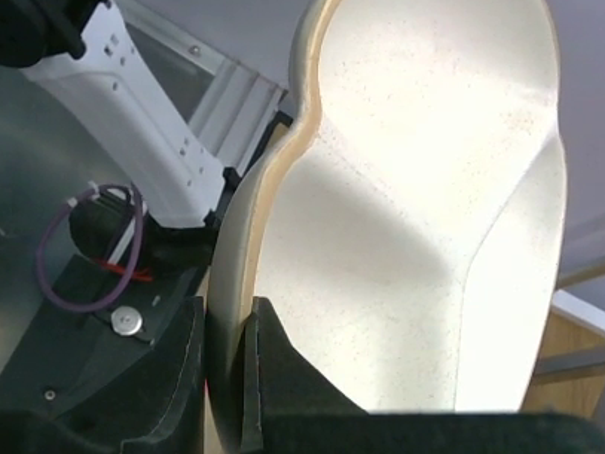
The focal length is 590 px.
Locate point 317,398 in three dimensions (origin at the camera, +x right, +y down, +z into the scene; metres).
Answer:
(0.002, 0.024, 0.083)

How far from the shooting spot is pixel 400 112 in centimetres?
18.9

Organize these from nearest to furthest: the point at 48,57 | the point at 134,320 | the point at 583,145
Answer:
the point at 48,57 → the point at 134,320 → the point at 583,145

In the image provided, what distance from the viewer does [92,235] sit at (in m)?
0.596

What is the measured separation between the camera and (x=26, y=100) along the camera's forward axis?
0.622 meters

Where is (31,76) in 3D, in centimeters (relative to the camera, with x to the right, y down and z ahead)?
(-17.7, -9.8, 36.7)

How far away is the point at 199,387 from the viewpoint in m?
0.087

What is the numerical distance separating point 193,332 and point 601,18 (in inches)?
23.57

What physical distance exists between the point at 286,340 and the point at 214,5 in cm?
67.5

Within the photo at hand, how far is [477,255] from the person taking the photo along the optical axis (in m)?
0.221

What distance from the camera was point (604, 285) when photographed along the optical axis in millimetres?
894

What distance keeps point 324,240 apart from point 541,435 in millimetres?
138

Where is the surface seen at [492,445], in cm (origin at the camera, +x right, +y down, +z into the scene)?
(1.1, 1.2, 3.3)

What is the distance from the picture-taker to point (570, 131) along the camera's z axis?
2.278 feet

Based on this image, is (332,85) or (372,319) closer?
(332,85)

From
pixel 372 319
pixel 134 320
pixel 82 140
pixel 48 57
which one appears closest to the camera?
pixel 372 319

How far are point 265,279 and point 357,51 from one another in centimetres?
7.2

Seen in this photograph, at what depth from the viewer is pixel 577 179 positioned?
750 mm

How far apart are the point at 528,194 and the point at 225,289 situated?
14.8 cm

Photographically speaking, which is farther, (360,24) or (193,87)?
(193,87)

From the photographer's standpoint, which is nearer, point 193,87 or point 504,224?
point 504,224

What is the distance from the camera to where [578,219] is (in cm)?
80.5

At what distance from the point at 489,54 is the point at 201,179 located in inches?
12.46
